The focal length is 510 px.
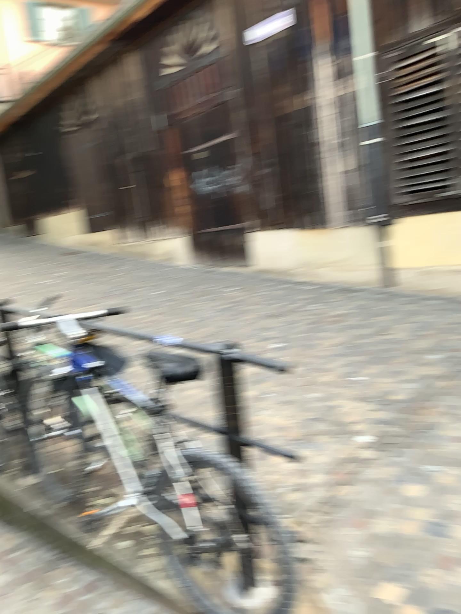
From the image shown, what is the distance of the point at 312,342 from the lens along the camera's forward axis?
4762 mm

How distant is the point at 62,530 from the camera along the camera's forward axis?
242 cm

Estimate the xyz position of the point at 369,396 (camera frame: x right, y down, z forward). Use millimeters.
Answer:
(954, 625, 3539)

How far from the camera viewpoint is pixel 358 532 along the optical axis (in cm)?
224

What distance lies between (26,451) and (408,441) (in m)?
2.13

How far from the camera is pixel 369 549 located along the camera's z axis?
213 cm

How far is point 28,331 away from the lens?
2711 millimetres

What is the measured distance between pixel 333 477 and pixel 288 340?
2.30 meters

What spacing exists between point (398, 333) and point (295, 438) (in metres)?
2.18

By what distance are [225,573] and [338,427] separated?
143 cm

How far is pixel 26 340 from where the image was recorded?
269 cm

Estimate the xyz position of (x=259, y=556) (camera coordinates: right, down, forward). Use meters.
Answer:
(0.11, 0.95, 1.95)

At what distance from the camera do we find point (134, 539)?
7.13ft

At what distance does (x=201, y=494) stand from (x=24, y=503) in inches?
46.0

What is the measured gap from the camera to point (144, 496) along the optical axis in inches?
79.1

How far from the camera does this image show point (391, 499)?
8.00 ft

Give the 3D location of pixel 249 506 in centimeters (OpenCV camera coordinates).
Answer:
(7, 74, 189)
